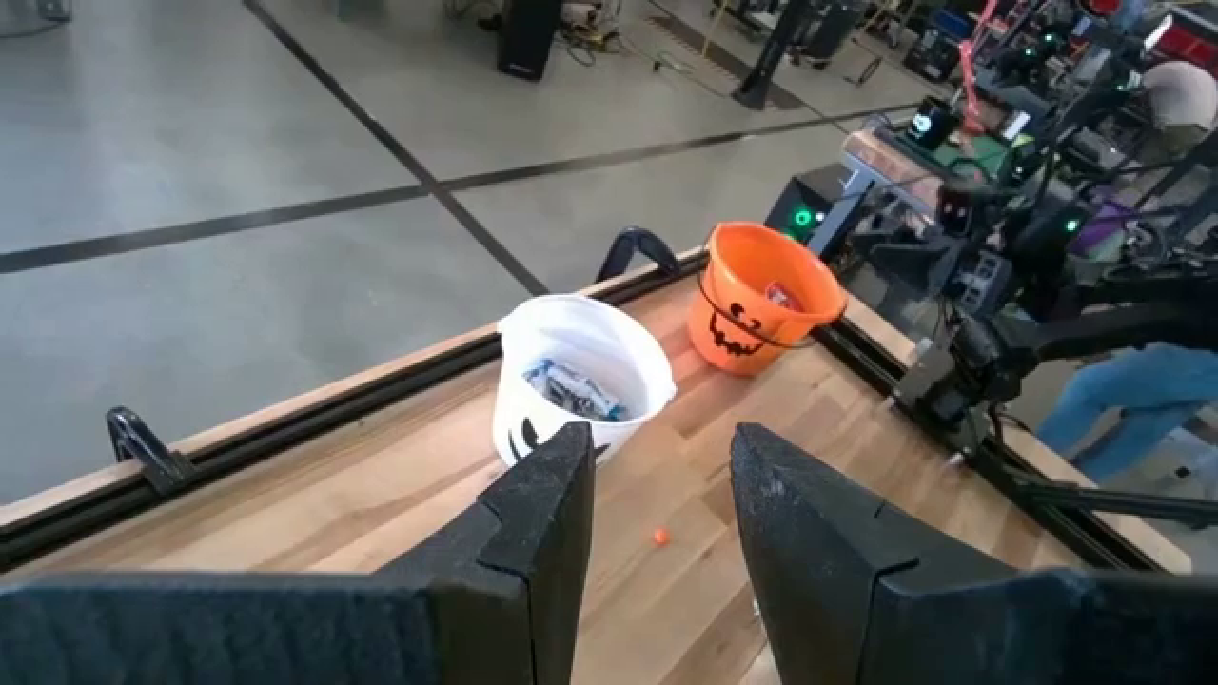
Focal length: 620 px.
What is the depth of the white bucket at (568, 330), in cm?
53.4
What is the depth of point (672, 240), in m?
2.709
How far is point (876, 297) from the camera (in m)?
2.608
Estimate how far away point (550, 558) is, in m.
0.065
